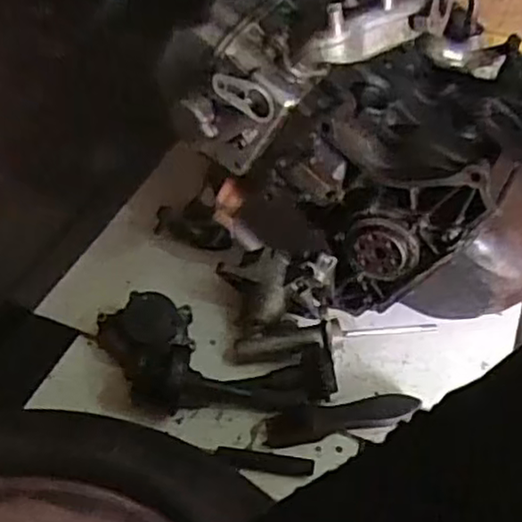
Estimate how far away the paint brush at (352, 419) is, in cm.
78.2
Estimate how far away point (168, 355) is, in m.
0.76
